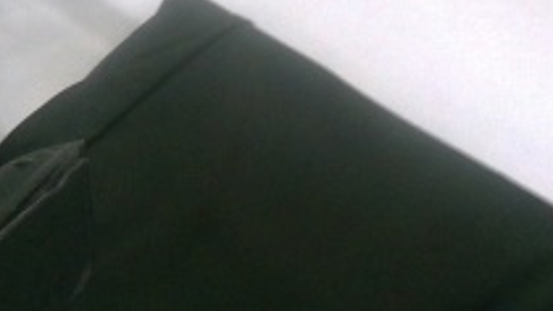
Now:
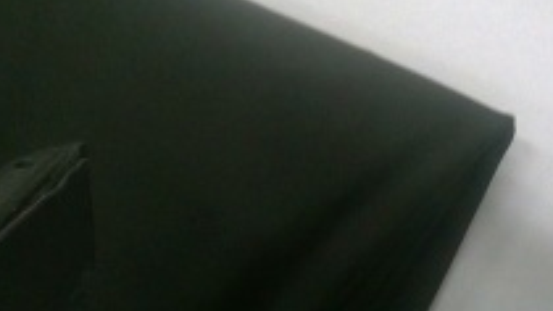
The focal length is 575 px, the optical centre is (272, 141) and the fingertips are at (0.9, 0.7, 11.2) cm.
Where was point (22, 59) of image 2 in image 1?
[223, 151]
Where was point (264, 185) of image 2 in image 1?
[420, 278]
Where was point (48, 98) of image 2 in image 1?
[244, 186]
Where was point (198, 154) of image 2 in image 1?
[367, 247]
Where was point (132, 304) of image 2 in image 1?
out of view
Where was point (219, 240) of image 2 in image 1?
out of view
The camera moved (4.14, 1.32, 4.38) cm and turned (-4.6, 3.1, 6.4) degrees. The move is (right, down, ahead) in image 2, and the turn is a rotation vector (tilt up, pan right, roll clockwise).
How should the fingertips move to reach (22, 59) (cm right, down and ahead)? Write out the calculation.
Same point in image 1: (223, 151)
Lens distortion: small
Corrected for the turn = (223, 151) rotated by (4.6, -3.1, -6.4) degrees = (190, 112)
Parallax in x = 190 - 22 = 168 px
Pixels from centre = 190 - 272 = -82 px
Depth = (focal length × move right - pixels from centre × move ahead) / parallax = (575 × 4.14 - (-82) × 4.38) / 168 = (2380.5 - (-359.16)) / 168 = 2739.66 / 168 = 16.3 cm
Right of the camera = (x - centre x) × depth / focal length = (22 - 272) × 16.3 / 575 = -7.1 cm
Down from the camera = (y - centre y) × depth / focal length = (59 - 141) × 16.3 / 575 = -2.3 cm
Offset = (right, down, depth) - fingertips = (-7.1, -2.3, 16.3) - (0.9, 0.7, 11.2) = (-8.0, -3.0, 5.1) cm
Is that point where the fingertips would close? no
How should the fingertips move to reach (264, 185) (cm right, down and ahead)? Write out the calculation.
Same point in image 1: (420, 278)
Lens distortion: small
Corrected for the turn = (420, 278) rotated by (4.6, -3.1, -6.4) degrees = (397, 214)
Parallax in x = 397 - 264 = 133 px
Pixels from centre = 397 - 272 = 125 px
Depth = (focal length × move right - pixels from centre × move ahead) / parallax = (575 × 4.14 - 125 × 4.38) / 133 = (2380.5 - 547.5) / 133 = 1833 / 133 = 13.8 cm
Right of the camera = (x - centre x) × depth / focal length = (264 - 272) × 13.8 / 575 = -0.2 cm
Down from the camera = (y - centre y) × depth / focal length = (185 - 141) × 13.8 / 575 = 1.1 cm
Offset = (right, down, depth) - fingertips = (-0.2, 1.1, 13.8) - (0.9, 0.7, 11.2) = (-1.1, 0.4, 2.6) cm
Is that point where the fingertips would close? no
